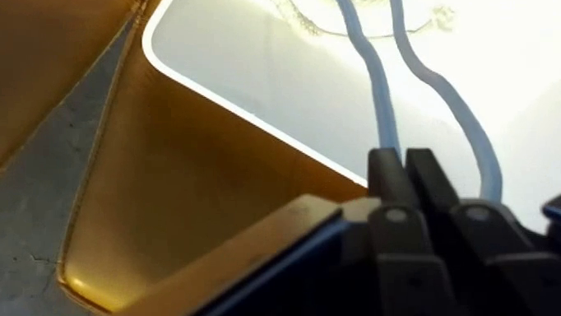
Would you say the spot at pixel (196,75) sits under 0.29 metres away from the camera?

no

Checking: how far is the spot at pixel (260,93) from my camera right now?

0.466 metres

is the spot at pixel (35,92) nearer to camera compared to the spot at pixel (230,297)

no

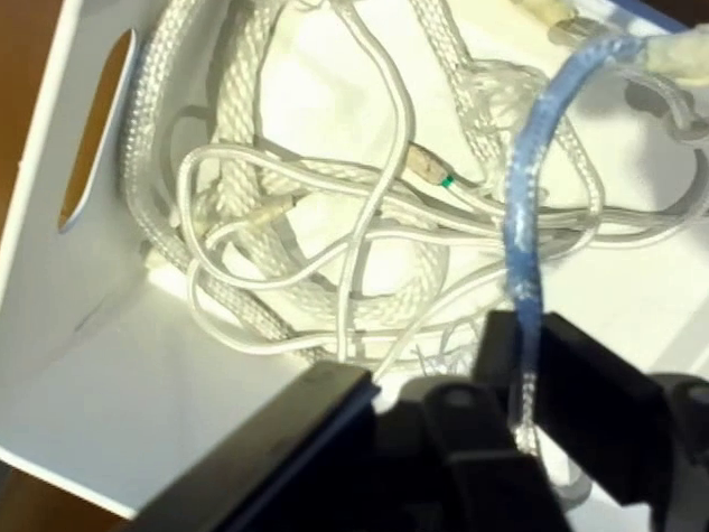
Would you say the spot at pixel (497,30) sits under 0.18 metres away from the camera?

no

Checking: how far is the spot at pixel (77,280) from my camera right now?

0.419 metres

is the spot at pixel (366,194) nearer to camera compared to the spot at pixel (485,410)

no

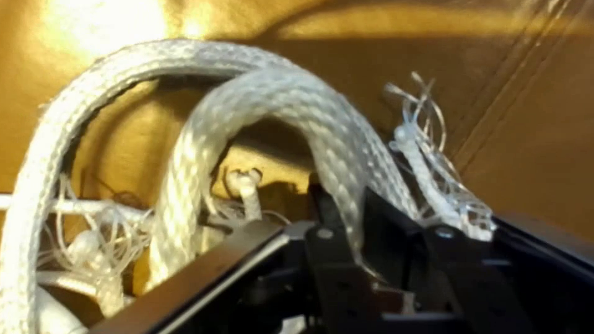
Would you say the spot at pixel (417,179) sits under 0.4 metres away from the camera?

yes

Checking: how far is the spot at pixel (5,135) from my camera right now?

0.185 metres

